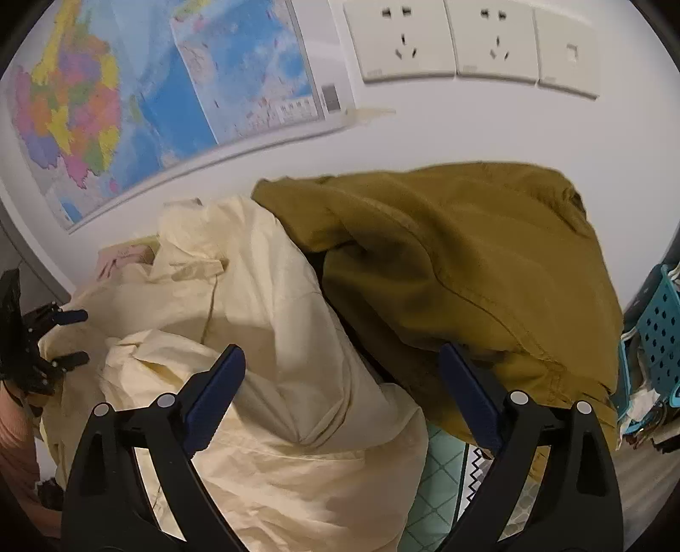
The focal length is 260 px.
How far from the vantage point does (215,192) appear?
1.054ft

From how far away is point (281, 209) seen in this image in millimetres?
207

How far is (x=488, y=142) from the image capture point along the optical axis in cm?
21.2

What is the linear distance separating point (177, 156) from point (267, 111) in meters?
0.141

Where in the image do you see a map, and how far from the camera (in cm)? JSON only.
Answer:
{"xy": [148, 93], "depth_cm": 20.6}

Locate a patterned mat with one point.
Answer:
(442, 480)

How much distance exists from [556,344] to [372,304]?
114mm

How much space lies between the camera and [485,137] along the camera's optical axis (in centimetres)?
20.9

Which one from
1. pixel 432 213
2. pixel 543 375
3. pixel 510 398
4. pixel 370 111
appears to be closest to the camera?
pixel 510 398

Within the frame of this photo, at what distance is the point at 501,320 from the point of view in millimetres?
118

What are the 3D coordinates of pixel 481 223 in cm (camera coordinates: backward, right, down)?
(-17.2, 10.5, -3.8)

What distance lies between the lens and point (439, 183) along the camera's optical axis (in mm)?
206

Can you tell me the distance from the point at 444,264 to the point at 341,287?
0.217ft

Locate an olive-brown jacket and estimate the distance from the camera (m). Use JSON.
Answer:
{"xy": [467, 276], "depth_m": 0.137}

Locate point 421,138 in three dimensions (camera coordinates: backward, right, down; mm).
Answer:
(-233, 84, -137)

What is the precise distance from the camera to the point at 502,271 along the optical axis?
0.134 m

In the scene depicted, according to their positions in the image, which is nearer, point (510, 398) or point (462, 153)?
point (510, 398)

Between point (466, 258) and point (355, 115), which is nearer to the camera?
point (466, 258)

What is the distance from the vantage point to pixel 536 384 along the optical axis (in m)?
0.110

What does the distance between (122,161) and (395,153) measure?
1.286ft

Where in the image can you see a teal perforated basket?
(663, 322)
